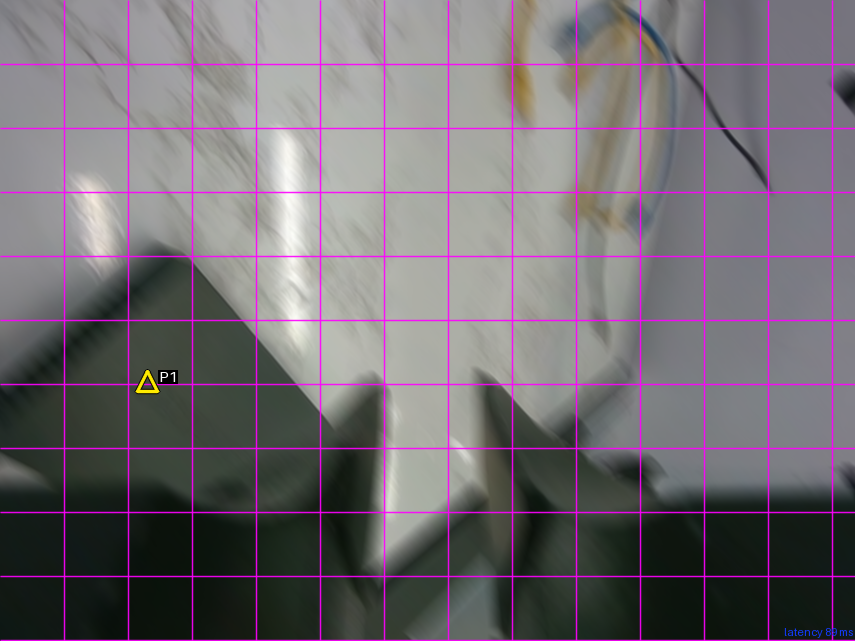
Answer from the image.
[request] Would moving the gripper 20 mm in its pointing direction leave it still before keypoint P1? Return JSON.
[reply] {"result": true}
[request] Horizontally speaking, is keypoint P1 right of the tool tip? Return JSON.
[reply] {"result": false}
